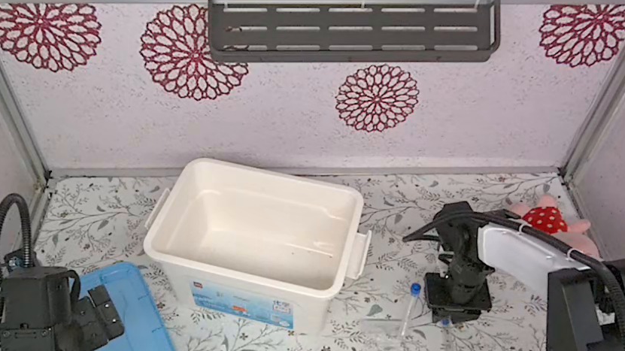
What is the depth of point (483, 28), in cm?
95.4
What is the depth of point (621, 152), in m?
1.122
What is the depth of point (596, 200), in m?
1.249
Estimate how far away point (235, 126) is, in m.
1.189
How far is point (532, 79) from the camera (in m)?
1.117
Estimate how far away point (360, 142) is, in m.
1.242
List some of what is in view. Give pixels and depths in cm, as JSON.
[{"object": "white plastic storage bin", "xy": [229, 242], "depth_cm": 111.6}]
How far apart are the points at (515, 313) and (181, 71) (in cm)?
77.8
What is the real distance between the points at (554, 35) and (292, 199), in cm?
57.9
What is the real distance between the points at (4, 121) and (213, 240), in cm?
48.5
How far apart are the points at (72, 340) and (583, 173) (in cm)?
113.1
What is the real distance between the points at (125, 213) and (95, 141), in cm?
17.9
